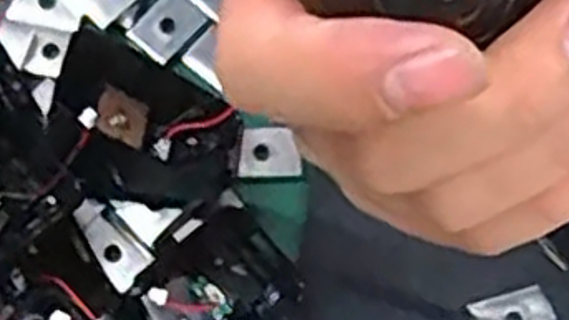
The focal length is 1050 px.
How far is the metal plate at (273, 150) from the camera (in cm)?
38.6
